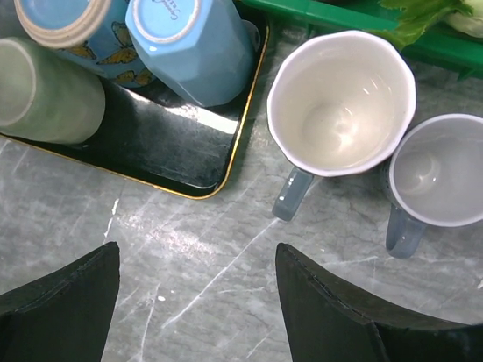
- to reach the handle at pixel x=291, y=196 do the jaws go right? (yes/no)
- Yes
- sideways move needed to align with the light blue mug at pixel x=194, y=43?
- Left by 0.6 cm
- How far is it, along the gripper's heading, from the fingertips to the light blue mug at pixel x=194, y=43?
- 14.3 cm
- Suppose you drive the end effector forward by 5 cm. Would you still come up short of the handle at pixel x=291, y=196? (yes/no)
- Yes
